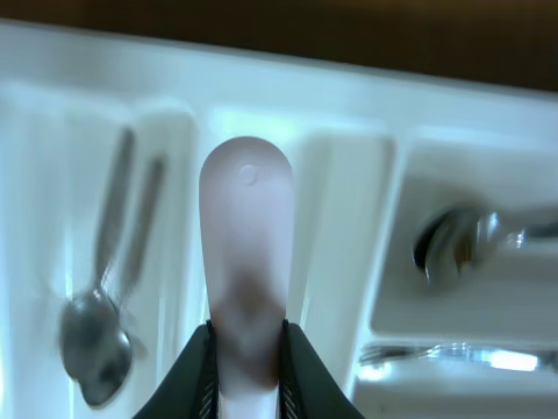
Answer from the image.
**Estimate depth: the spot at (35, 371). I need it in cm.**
Estimated at 20.7 cm.

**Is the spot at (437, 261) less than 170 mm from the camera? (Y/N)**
N

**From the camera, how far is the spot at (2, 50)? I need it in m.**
Close to 0.128 m.

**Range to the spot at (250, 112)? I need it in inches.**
Around 5.9 in.

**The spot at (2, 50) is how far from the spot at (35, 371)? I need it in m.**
Straight line: 0.175 m.

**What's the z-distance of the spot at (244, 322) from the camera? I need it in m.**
Around 0.090 m.

